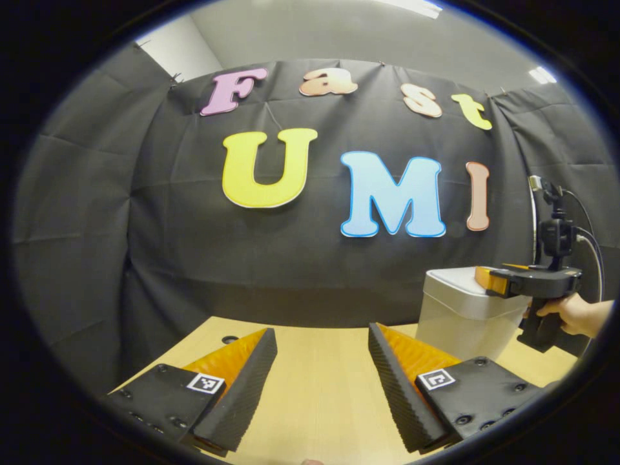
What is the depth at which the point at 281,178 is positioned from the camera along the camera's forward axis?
680 millimetres

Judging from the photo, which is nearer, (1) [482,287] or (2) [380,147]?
(1) [482,287]

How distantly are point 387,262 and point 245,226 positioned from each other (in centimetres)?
51.6

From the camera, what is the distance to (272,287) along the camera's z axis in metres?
0.69

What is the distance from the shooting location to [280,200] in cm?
68.4

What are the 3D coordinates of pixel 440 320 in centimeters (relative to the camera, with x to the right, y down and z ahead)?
(26.7, 20.4, 32.5)

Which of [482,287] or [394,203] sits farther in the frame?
[394,203]

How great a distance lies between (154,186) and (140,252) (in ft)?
1.08

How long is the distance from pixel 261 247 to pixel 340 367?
0.49 meters

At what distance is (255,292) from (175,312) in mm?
421

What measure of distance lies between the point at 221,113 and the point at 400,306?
1.16 meters

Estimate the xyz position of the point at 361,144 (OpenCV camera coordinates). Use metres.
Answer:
(0.185, -0.367, 0.681)

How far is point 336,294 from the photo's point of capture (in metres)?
0.69

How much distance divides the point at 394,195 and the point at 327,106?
0.48 metres

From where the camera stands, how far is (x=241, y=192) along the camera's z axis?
68.1 cm

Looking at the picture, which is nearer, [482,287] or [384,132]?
[482,287]

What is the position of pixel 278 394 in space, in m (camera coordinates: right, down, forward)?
(-0.075, 0.406, 0.320)

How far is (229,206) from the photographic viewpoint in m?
0.68

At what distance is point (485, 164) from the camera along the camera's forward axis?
2.224 ft

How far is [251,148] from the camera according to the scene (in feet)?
2.22

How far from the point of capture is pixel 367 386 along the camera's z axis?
342 mm
